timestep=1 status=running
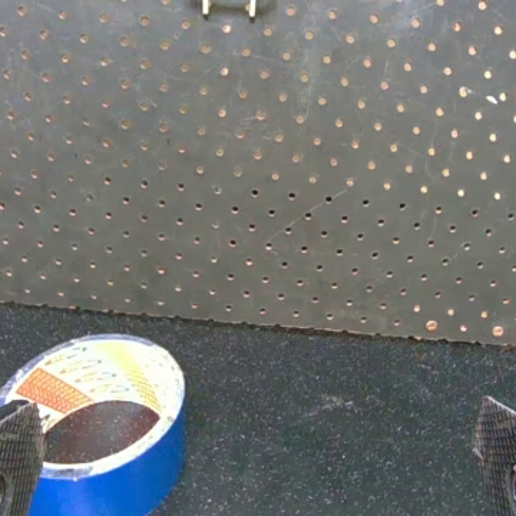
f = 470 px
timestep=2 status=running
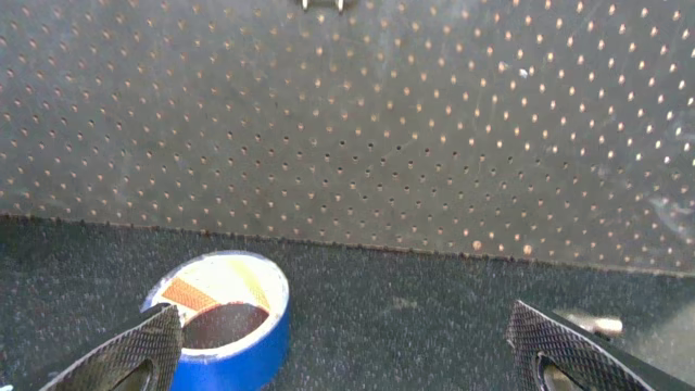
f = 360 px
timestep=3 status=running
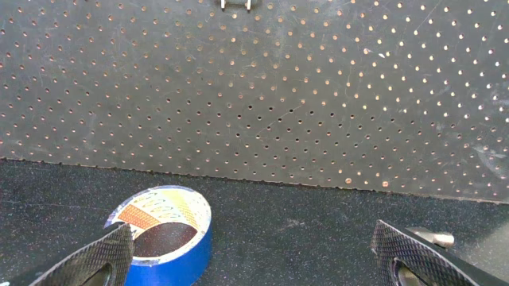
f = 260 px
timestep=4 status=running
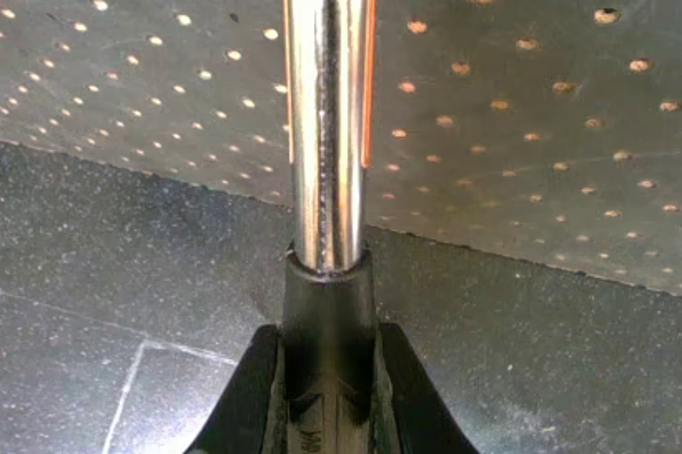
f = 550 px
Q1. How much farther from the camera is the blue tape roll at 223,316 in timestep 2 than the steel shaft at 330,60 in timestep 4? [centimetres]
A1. 20.6

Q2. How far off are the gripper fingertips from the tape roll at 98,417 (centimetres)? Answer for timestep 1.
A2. 21.3

